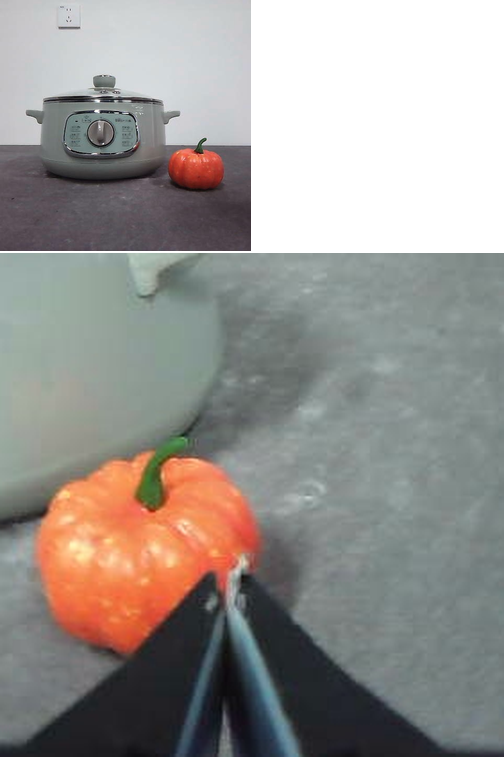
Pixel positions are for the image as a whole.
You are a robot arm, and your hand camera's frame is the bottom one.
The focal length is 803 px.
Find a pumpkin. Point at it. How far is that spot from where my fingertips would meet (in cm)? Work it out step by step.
Where the fingertips would meet: pixel (226, 591), depth: about 13.4 cm
Pumpkin: pixel (133, 555), depth: about 27.5 cm
Ahead = object depth - fingertip depth = 27.5 - 13.4 = 14.1 cm
Right of the fingertips: about -3.2 cm
Down from the fingertips: about 1.5 cm
Distance = sqrt(ahead^2 + right^2 + down^2) = sqrt(14.1^2 + (-3.2)^2 + 1.5^2) = 14.5 cm
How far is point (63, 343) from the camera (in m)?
0.332
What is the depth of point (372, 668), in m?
0.282
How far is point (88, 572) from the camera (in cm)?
27.7
